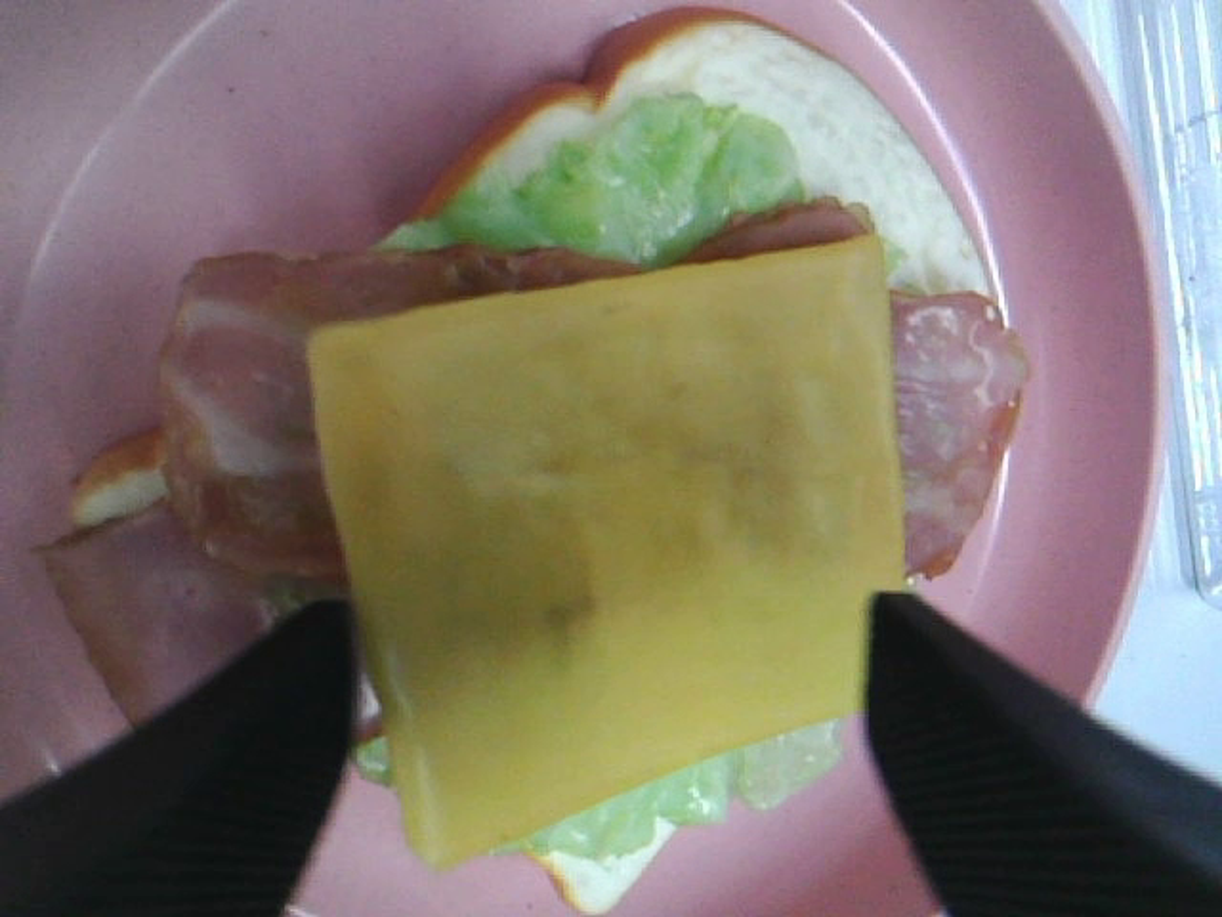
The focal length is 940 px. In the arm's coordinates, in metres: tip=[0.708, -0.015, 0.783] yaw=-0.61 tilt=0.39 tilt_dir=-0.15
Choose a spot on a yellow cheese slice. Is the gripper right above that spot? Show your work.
Yellow cheese slice: at (611, 554)
Spot straight below the gripper: (585, 639)
Offset right in the picture ≈ 0.004 m
Offset up in the picture ≈ 0.011 m
Picture right, in the arm's axes = (cos(yaw), sin(yaw)) = (cos(-0.61), sin(-0.61)) = (0.820, -0.573)
Picture up, in the arm's axes = (-sin(yaw), cos(yaw)) = (0.573, 0.820)
Move = offset right * picture right + offset up * picture up = 0.004 * (0.820, -0.573) + 0.011 * (0.573, 0.820) = (0.010, 0.007) m
Target = tip + move = (0.708, -0.015) + (0.010, 0.007) = (0.718, -0.008) m
Length of the move = sqrt(0.010^2 + 0.007^2) = 0.012 m
Lined up (within 0.02 m)? 0.012 < 0.02, so yes
